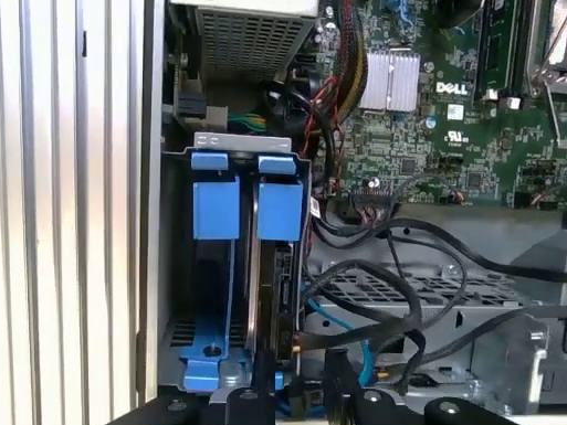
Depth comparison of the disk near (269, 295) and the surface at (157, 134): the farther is the disk near (269, 295).
